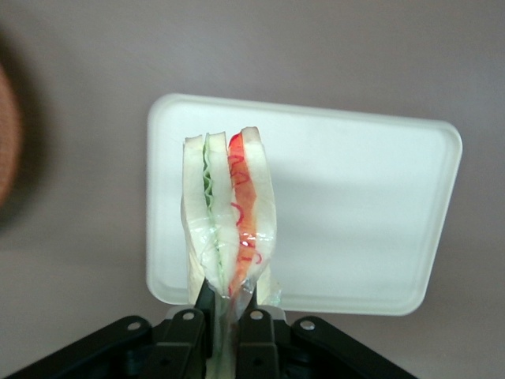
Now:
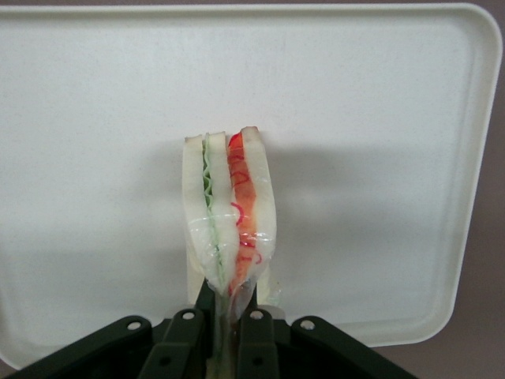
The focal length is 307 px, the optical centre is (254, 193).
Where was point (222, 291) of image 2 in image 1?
moved
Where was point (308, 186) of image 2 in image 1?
[348, 208]
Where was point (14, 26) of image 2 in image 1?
[209, 105]
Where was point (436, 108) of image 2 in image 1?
[425, 173]
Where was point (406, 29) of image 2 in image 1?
[413, 130]
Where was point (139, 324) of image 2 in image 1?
on the gripper
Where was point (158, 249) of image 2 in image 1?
hidden
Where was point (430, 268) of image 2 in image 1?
[413, 267]
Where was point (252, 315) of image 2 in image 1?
on the gripper
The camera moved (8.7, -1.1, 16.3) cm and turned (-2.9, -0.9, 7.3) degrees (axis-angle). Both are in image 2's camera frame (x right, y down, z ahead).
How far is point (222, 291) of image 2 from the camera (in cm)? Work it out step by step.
Same point in image 1: it moved, so can't triangulate
Depth by eye ≈ 13.7 cm
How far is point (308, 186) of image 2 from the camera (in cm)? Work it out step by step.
Same point in image 1: (348, 208)
Lens distortion: small
With the camera's turn undone = (348, 208) rotated by (2.9, 0.9, -7.3) degrees = (353, 180)
Shift in x = 353 - 308 = 45 px
Pixels from centre = 353 - 254 = 99 px
Depth = (focal length * move right - pixels from centre * move ahead) / shift = (307 * 8.7 - 99 * 16.3) / 45 = (2670.9 - 1613.7) / 45 = 1057.2 / 45 = 23.5 cm
